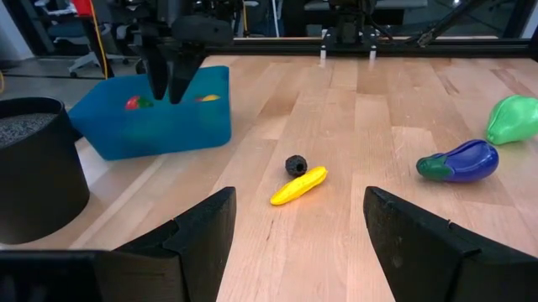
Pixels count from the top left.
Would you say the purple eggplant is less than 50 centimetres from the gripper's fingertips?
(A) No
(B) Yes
(B) Yes

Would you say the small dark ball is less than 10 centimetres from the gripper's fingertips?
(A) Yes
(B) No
(B) No

